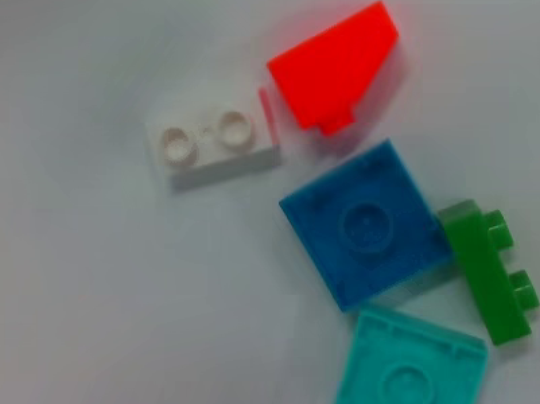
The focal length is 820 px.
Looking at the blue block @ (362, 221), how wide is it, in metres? 0.030 metres
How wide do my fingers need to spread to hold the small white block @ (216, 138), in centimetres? 3.2 centimetres
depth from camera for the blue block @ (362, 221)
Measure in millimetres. 201 millimetres
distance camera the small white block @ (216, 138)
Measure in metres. 0.205 metres
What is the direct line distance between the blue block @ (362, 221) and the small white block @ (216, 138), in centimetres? 4.2 centimetres
